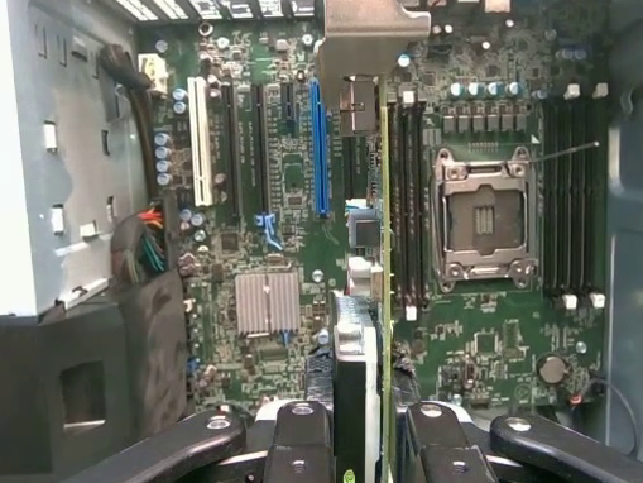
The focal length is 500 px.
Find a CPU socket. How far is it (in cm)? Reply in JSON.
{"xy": [484, 204], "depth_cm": 35.5}
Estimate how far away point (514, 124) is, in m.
0.349
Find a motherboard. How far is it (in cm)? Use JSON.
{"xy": [499, 122], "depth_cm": 35.0}
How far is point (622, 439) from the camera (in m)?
0.351
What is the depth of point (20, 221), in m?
0.206
